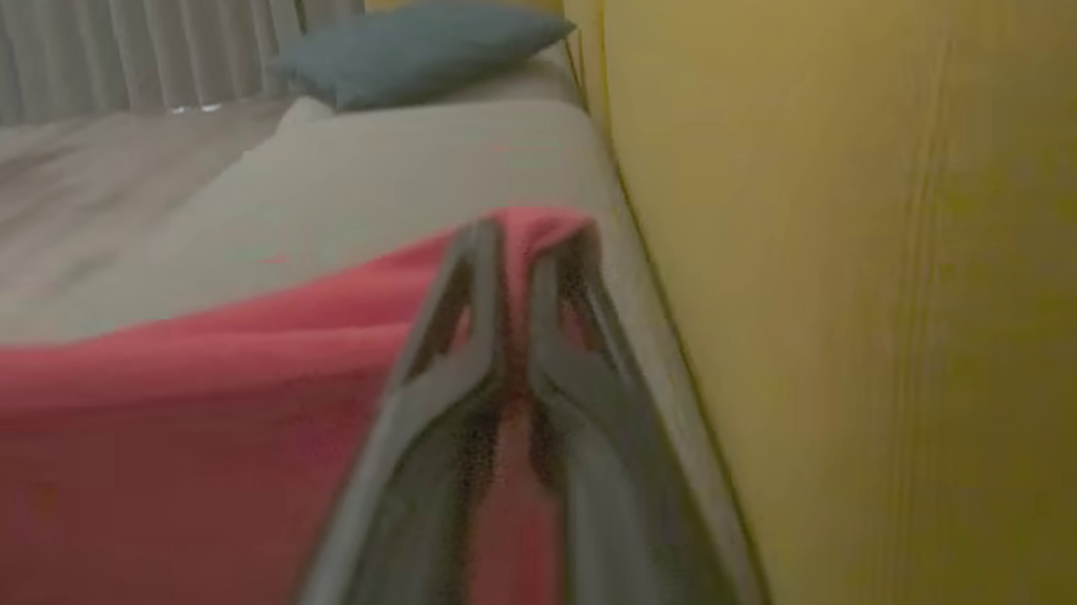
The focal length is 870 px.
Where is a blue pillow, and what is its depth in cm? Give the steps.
Pixel: (409, 53)
Endpoints: (296, 85), (545, 13)
Apparent size = sqrt((545 - 296)**2 + (85 - 13)**2) = 259 px
Real size ~ 47.9 cm
Depth = focal length * real size / apparent size = 870 * 47.9 / 259 = 160.9 cm
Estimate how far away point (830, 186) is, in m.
0.35
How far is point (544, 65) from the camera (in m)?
1.73
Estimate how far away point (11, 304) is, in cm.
175.2
